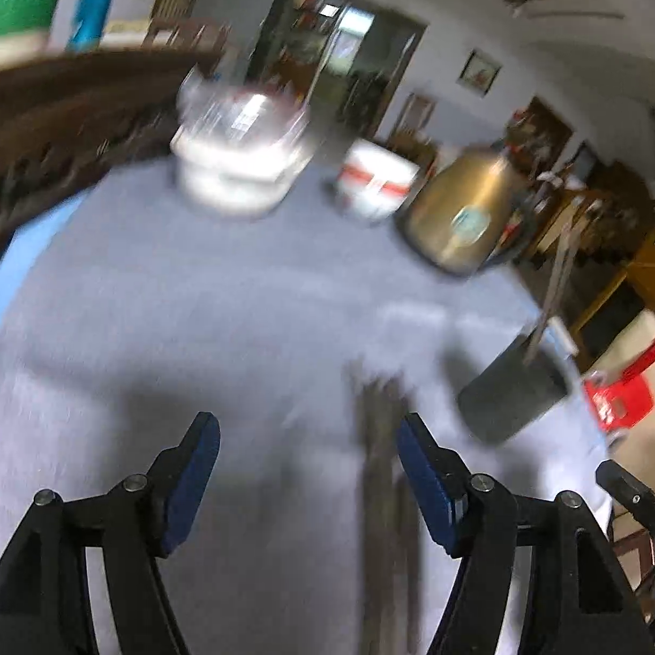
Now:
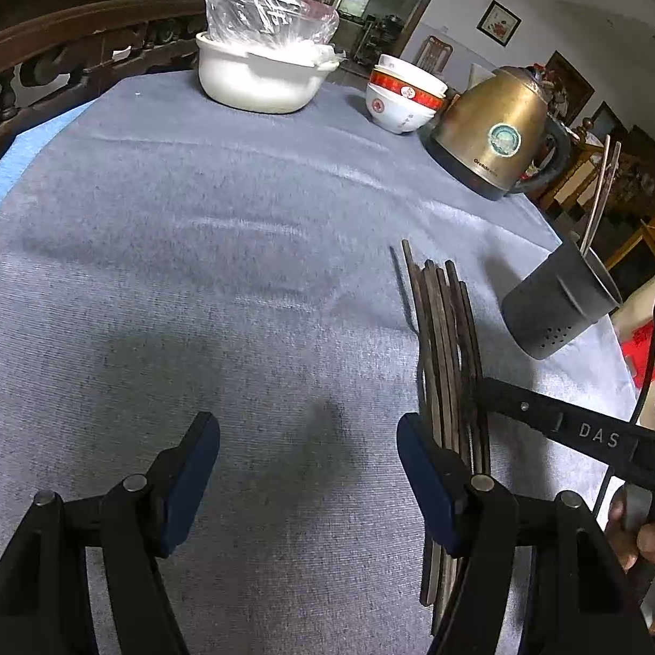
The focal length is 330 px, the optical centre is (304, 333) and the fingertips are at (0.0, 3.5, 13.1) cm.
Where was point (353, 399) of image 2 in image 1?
[301, 509]
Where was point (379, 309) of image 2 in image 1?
[327, 428]
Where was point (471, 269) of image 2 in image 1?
[426, 369]
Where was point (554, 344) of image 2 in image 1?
[509, 429]
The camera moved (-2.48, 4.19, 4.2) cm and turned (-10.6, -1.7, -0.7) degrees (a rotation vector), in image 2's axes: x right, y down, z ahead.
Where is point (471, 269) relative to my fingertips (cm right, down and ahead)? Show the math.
Match in image 1: (426, 369)
Lens distortion: too large to triangulate
Estimated depth ≈ 28.3 cm
Right of the camera ≈ 16.0 cm
Down from the camera ≈ -6.2 cm
From the fingertips = (right, down, depth) - fingertips = (16.0, -6.2, 28.3) - (0.0, 3.5, 13.1) = (16.0, -9.7, 15.2) cm
Would the fingertips close on that exact spot? no
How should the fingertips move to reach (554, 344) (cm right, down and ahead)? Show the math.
Match in image 1: (509, 429)
Lens distortion: too large to triangulate
Estimated depth ≈ 22.9 cm
Right of the camera ≈ 22.0 cm
Down from the camera ≈ 0.9 cm
From the fingertips = (right, down, depth) - fingertips = (22.0, 0.9, 22.9) - (0.0, 3.5, 13.1) = (22.0, -2.6, 9.8) cm
Would the fingertips close on that exact spot? no
